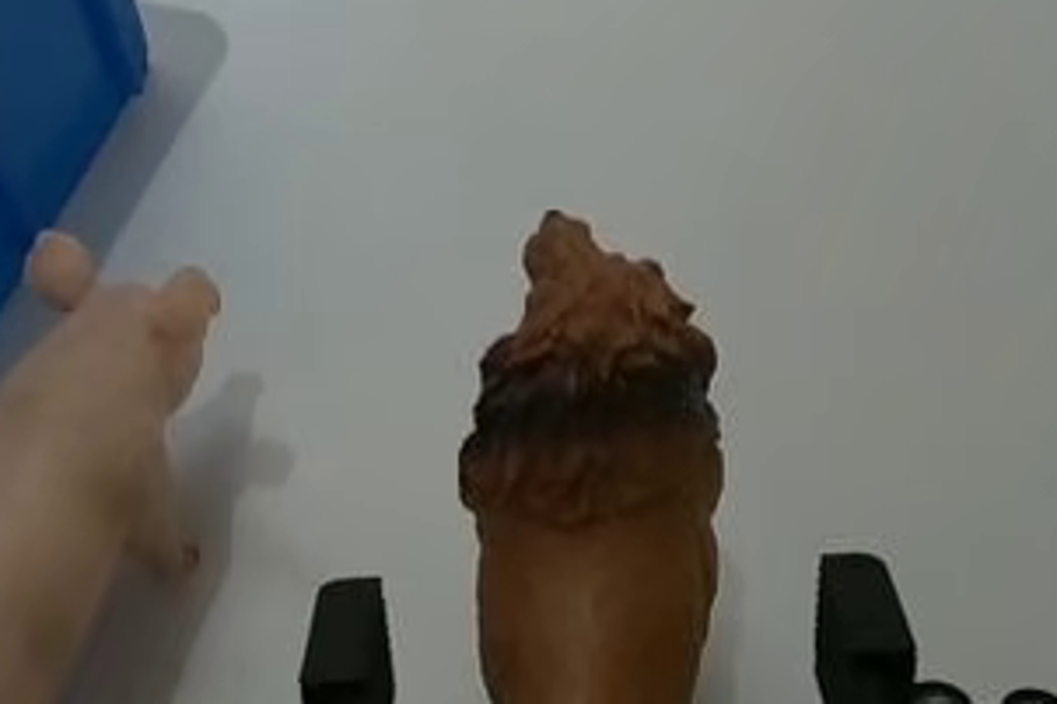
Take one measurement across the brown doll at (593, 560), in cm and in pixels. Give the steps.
Real size ≈ 2.8 cm
Edges: (477, 560), (715, 560)
Size in pixels = 715 - 477 = 238 px
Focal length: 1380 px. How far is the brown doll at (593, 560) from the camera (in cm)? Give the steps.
Depth = focal length · real size / size in pixels = 1380 · 2.8 / 238 = 16.2 cm
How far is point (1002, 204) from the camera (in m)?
0.28
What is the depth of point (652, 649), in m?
0.16
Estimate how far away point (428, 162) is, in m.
0.29
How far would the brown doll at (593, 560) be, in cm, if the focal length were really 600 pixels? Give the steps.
Depth = focal length · real size / size in pixels = 600 · 2.8 / 238 = 7.1 cm
